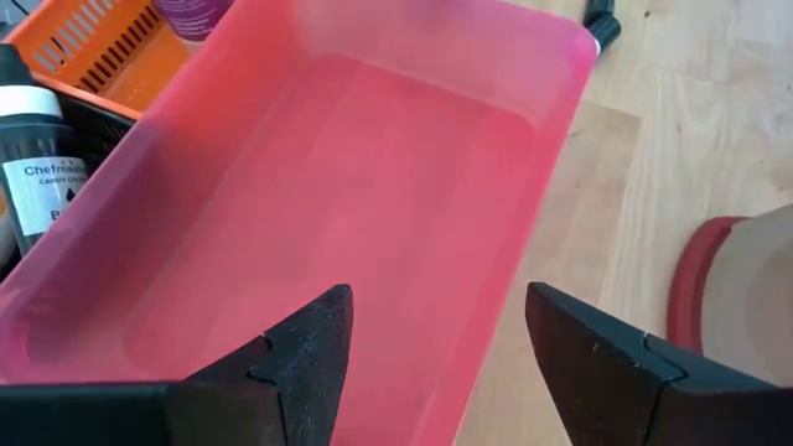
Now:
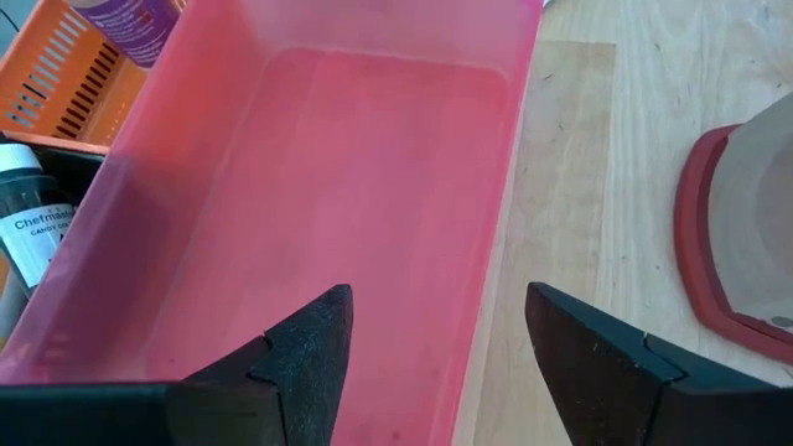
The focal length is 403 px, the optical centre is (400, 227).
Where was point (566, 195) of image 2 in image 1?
[573, 250]
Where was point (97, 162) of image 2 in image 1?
[119, 124]
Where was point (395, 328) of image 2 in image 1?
[386, 348]
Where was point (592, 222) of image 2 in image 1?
[593, 281]
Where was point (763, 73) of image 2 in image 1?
[769, 175]
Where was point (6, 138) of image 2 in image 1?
[33, 80]
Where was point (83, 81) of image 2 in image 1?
[118, 38]
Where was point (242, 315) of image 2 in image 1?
[234, 305]
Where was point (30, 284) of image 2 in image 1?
[26, 232]
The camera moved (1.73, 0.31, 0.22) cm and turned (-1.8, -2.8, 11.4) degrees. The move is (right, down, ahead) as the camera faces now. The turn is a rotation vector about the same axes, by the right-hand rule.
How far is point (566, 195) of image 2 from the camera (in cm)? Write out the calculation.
Same point in image 1: (573, 250)
Lens distortion: small
Without the rotation = (573, 250) rotated by (1.8, 2.8, -11.4) degrees = (597, 200)
Disparity in x = 597 - 566 = 31 px
Pixels from centre = 597 - 400 = 197 px
Depth = (focal length * move right - pixels from centre * move ahead) / disparity = (403 * 1.73 - 197 * 0.22) / 31 = (697.19 - 43.34) / 31 = 653.85 / 31 = 21.1 cm
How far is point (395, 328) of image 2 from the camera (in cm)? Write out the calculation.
Same point in image 1: (386, 348)
Lens distortion: small
Without the rotation = (386, 348) rotated by (1.8, 2.8, -11.4) degrees = (428, 333)
Disparity in x = 428 - 395 = 33 px
Pixels from centre = 428 - 400 = 28 px
Depth = (focal length * move right - pixels from centre * move ahead) / disparity = (403 * 1.73 - 28 * 0.22) / 33 = (697.19 - 6.16) / 33 = 691.03 / 33 = 20.9 cm
